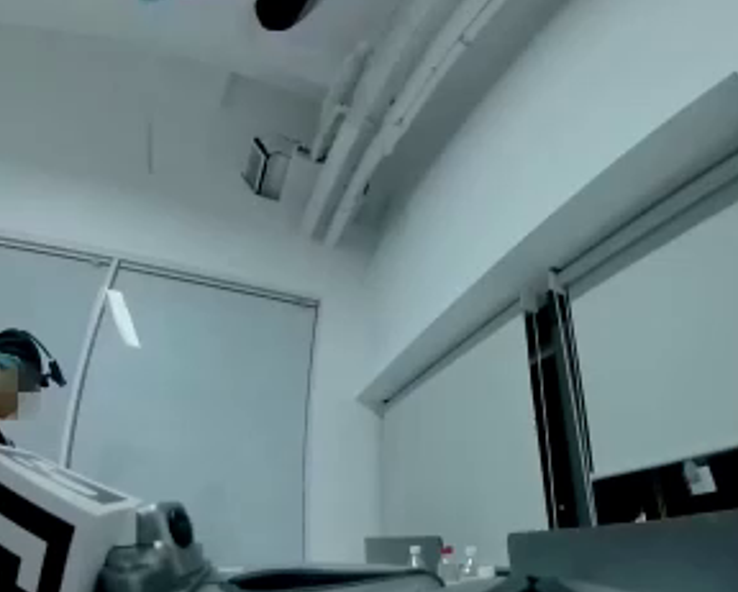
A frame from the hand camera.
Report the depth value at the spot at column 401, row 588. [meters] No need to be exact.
Depth: 0.12 m.
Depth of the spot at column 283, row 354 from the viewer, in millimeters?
The spot at column 283, row 354 sits about 2218 mm away.
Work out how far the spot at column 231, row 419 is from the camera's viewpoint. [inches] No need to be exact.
It's roughly 78 in from the lens.
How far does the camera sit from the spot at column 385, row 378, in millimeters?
1898 mm.
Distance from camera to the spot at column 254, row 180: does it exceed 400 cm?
no
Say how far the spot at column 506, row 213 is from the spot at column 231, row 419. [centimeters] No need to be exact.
About 161 cm, straight-line.
